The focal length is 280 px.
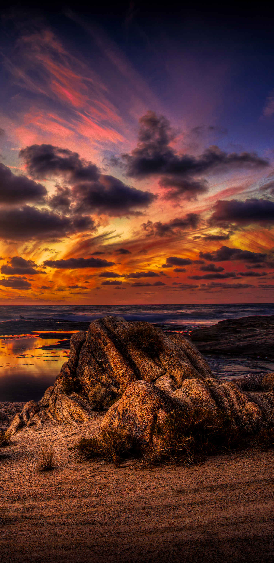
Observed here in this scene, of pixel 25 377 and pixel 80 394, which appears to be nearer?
pixel 80 394

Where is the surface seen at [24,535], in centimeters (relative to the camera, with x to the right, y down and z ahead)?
(-151, 339, 373)

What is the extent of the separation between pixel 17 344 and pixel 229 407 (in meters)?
32.5

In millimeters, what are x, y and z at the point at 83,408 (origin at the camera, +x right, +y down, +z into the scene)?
(-2016, 4828, 10586)

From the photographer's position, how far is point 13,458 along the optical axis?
7055 millimetres

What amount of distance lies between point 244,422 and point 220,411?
2.03 ft

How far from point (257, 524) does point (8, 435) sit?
843 cm

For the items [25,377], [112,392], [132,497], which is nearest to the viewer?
[132,497]

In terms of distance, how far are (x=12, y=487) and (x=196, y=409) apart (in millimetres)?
3977

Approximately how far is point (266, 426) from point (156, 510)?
143 inches

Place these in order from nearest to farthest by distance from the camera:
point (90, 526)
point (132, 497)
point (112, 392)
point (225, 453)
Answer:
point (90, 526), point (132, 497), point (225, 453), point (112, 392)

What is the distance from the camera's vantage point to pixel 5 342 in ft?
119

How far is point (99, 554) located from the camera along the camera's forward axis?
325cm

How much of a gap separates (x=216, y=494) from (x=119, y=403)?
10.4ft

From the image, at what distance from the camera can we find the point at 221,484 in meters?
4.60

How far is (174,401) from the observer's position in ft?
21.8

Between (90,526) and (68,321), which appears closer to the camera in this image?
(90,526)

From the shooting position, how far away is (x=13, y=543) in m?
3.57

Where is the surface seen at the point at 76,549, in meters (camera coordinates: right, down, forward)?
(-0.74, 3.24, 3.38)

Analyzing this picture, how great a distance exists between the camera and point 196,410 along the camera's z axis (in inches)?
250

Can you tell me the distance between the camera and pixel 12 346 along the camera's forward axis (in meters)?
32.9

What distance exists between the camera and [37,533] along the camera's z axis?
3764 mm

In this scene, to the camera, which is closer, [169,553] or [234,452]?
[169,553]
